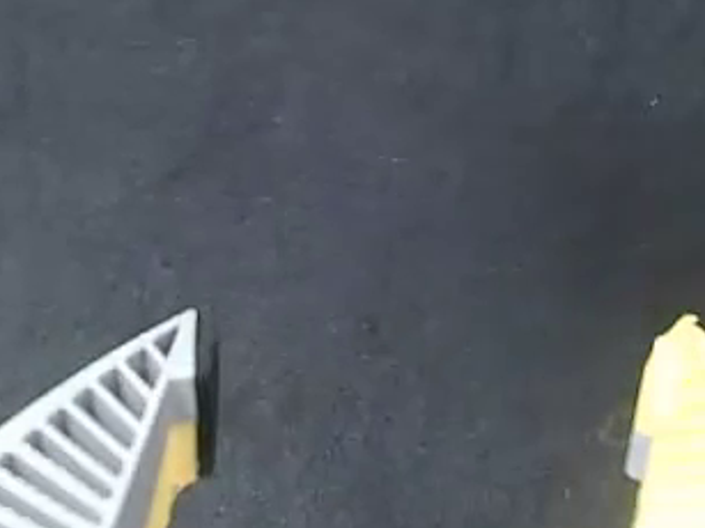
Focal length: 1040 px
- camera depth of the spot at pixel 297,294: 20 centimeters
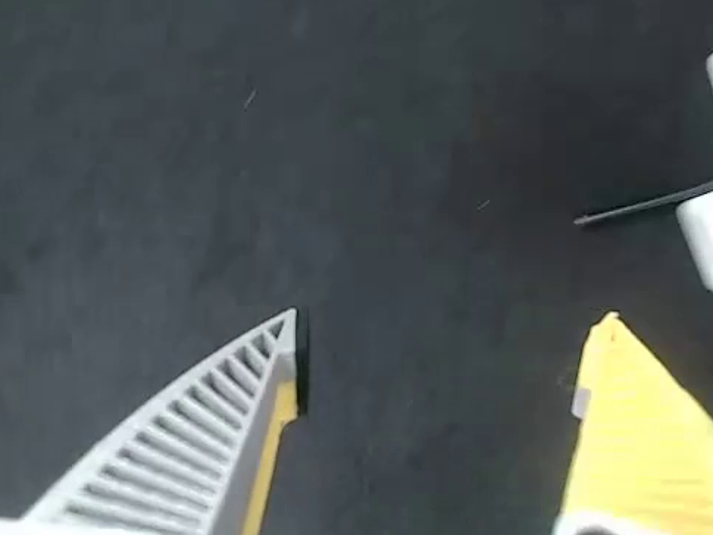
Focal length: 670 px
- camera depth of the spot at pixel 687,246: 20 centimeters
